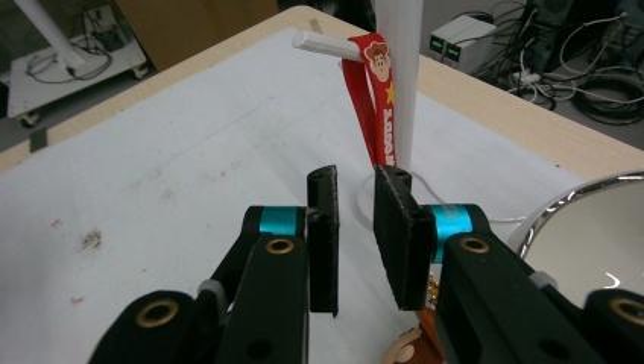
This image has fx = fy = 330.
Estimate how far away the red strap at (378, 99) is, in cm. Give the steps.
Actual span ≈ 1.9 cm
Opposite edges: (354, 103), (393, 97)
Apparent span = sqrt((393 - 354)^2 + (103 - 97)^2) = 39 px
Distance from the camera = focal length * actual span / apparent span = 330 * 1.9 / 39 = 16.1 cm
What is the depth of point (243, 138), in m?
0.34
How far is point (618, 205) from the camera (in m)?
0.14
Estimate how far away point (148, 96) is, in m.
0.45
